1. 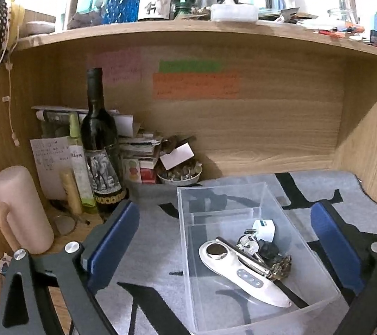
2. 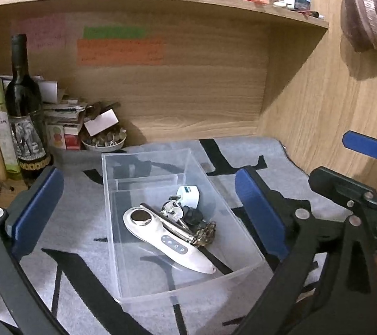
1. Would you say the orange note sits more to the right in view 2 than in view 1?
No
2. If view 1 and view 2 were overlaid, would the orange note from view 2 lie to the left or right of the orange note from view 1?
Left
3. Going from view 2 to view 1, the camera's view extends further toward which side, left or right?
Left
